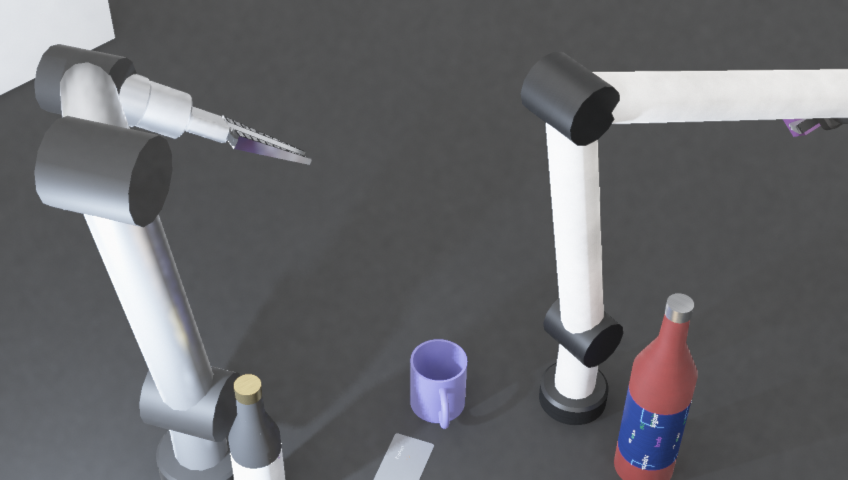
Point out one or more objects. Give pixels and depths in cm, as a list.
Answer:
- bottle (658,399): 142.3 cm

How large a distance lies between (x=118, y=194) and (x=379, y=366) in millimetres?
671

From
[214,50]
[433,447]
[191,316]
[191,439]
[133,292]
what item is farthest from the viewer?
[214,50]

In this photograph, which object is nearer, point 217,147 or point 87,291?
point 87,291

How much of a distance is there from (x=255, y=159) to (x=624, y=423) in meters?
0.810

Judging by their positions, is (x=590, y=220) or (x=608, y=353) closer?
(x=590, y=220)

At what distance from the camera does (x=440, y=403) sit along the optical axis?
1588 millimetres

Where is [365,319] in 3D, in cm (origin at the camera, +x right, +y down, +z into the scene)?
(-8.4, 11.4, 174.9)

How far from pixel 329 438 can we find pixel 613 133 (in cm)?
78.3

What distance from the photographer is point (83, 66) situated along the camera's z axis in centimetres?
147.0

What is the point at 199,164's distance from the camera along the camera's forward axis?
1994mm

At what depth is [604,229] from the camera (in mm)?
1893

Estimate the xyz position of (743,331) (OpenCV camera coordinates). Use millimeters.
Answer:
(456, 130, 1741)

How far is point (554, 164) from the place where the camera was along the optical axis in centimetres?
129.5

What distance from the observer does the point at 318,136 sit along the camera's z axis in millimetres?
2051

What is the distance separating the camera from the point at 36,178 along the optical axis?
43.46 inches

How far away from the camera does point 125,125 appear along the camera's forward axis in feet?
4.015

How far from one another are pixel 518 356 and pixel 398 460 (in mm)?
243
